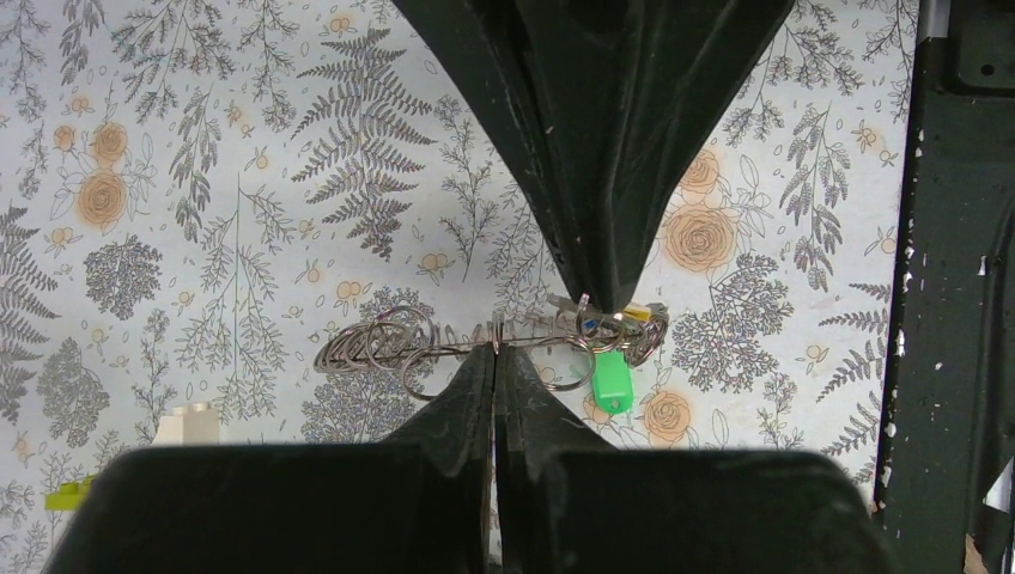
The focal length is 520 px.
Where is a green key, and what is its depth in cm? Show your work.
Location: (611, 379)
Endpoints: (593, 382), (631, 382)
Size in the image = 631 - 593 = 38 px
True size: about 2.1 cm
Depth = focal length * true size / size in the image = 520 * 2.1 / 38 = 28.7 cm
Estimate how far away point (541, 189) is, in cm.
9.7
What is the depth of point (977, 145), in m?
0.283
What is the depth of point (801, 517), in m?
0.030
